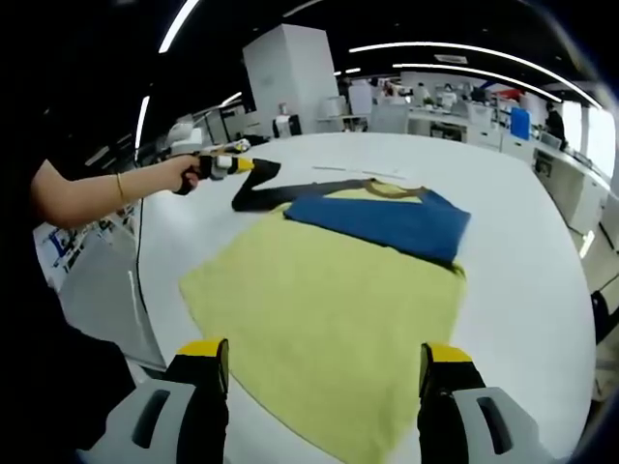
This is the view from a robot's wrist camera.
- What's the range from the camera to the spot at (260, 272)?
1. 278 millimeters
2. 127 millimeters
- 1
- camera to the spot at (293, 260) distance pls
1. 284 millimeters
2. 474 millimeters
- 1
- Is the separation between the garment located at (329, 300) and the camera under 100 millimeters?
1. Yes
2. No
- 2
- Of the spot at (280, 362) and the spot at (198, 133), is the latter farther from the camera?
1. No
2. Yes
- 2
